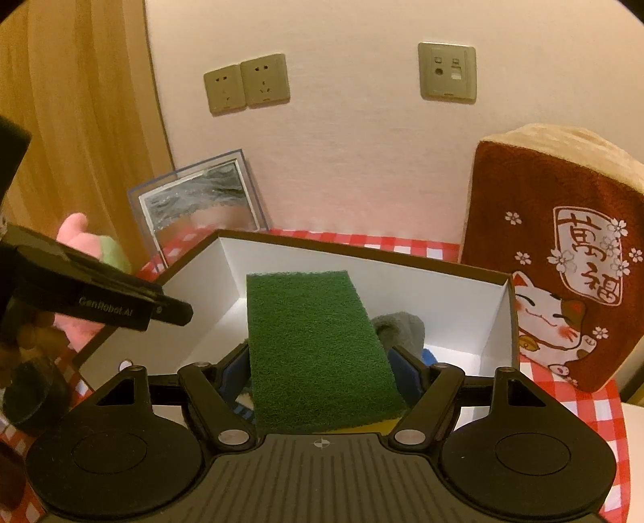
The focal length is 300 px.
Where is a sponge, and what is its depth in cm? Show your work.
Position in the image: (318, 346)
Edge pixels: (249, 355), (382, 346)
Span in the image = sqrt((382 - 249)**2 + (355 - 346)**2) = 133 px
Physical span ~ 6.0 cm
Distance from the camera = focal length * physical span / span in the image = 300 * 6.0 / 133 = 13.5 cm
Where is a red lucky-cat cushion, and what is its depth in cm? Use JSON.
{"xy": [564, 262], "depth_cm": 20.6}
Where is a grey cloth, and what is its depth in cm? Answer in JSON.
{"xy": [403, 326], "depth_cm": 22.8}
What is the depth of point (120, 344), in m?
0.251
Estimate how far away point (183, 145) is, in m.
0.545
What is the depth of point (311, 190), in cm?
52.2
